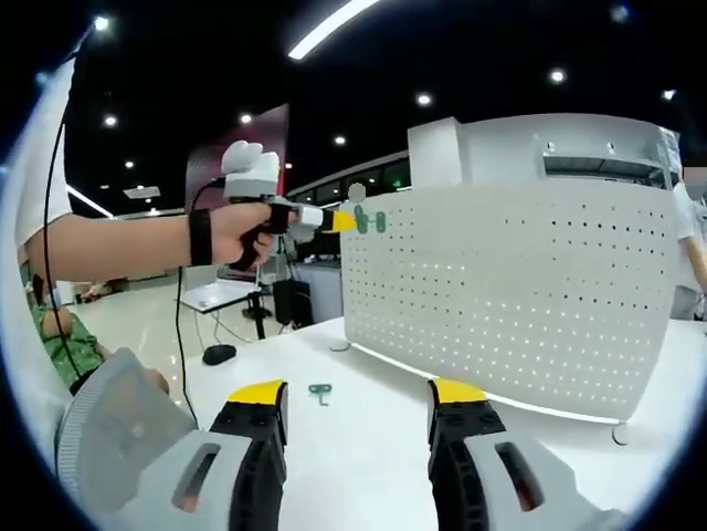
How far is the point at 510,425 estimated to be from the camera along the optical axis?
0.812ft

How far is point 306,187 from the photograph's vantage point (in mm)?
5204

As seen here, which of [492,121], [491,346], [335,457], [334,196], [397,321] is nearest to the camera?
[335,457]

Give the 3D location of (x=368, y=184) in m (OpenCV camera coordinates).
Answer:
(0.219, -1.710, 4.245)

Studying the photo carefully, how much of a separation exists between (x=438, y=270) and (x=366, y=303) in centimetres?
20.7

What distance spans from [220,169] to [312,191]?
486.0cm

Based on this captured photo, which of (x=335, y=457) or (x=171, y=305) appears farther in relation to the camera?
(x=171, y=305)

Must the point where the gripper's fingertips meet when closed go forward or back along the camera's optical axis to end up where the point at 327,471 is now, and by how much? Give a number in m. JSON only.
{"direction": "forward", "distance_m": 0.088}

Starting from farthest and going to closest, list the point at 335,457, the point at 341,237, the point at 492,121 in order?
the point at 492,121
the point at 341,237
the point at 335,457

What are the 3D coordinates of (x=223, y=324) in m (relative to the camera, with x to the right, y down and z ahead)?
(-1.790, 0.686, 2.724)

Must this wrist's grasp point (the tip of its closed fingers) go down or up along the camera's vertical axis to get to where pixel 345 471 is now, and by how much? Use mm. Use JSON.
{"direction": "down", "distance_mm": 195}

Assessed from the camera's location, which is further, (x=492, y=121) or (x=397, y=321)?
(x=492, y=121)

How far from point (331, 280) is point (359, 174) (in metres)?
2.817

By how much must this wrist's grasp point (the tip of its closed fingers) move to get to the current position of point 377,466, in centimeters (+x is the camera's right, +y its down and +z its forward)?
(1.5, 19.3, 9.7)

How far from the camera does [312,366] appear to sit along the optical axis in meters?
0.498

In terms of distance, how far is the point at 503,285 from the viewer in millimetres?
308

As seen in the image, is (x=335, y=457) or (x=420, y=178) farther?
(x=420, y=178)

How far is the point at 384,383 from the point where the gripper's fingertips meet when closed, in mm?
342

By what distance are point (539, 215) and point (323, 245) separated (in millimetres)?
3004

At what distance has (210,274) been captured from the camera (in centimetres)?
367.9

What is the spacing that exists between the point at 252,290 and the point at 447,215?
69.9 cm

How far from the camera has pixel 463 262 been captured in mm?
356

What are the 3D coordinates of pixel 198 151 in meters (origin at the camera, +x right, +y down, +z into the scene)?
(-0.714, -0.552, 0.763)

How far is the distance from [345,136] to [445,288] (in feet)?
12.930

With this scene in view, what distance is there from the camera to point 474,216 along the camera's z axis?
33.0 cm

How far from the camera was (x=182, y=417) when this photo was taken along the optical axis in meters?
0.244

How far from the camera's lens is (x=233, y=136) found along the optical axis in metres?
0.694
